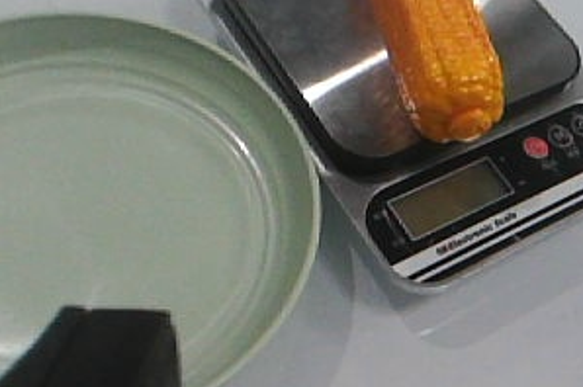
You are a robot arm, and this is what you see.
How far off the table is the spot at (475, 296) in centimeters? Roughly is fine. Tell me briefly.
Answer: The spot at (475, 296) is 0 cm above the table.
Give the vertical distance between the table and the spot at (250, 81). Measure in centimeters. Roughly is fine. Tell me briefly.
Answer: Relative to the table, the height of the spot at (250, 81) is 3 cm.
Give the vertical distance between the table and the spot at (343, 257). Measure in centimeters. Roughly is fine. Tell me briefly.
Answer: The spot at (343, 257) is 0 cm above the table.
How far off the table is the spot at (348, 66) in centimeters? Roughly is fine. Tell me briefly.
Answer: The spot at (348, 66) is 4 cm above the table.
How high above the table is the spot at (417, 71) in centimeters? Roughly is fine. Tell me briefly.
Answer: Relative to the table, the height of the spot at (417, 71) is 7 cm.
